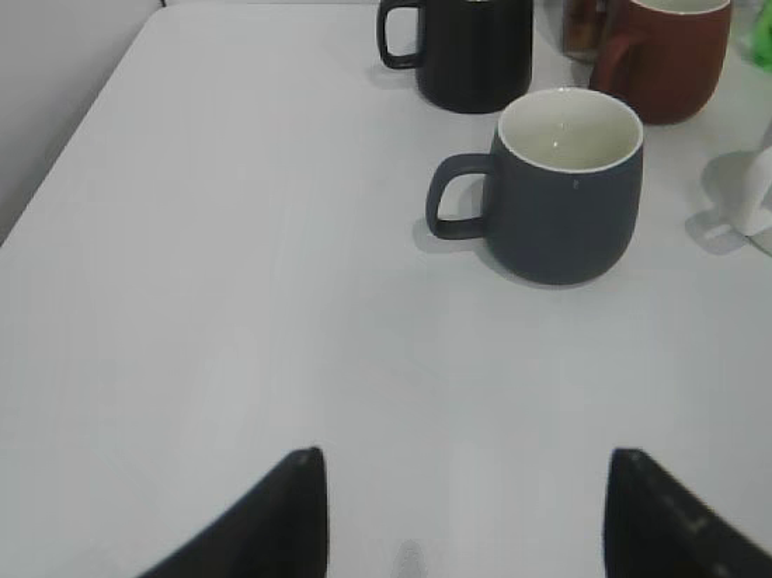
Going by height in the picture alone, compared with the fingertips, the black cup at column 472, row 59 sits higher.
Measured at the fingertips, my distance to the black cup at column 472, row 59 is 43.0 cm.
